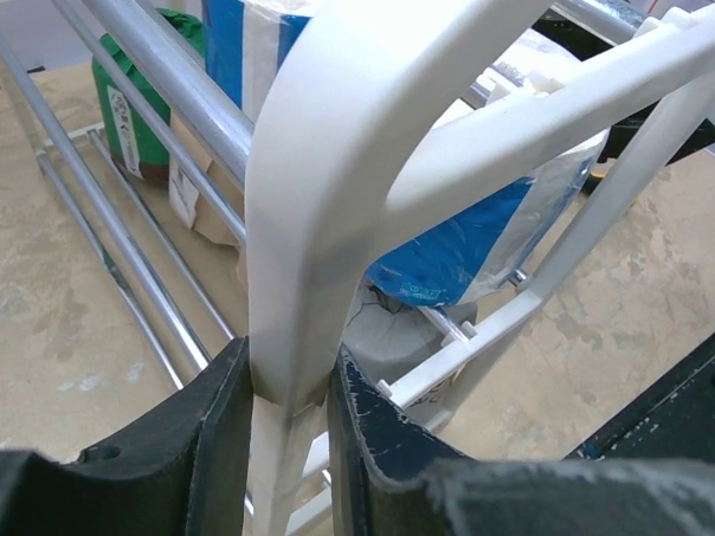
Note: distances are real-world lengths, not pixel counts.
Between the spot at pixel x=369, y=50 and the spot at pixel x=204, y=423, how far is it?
2.5 inches
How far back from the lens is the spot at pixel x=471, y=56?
2.8 inches
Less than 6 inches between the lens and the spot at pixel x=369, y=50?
Yes
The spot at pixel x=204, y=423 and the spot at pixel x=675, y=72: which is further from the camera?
The spot at pixel x=675, y=72
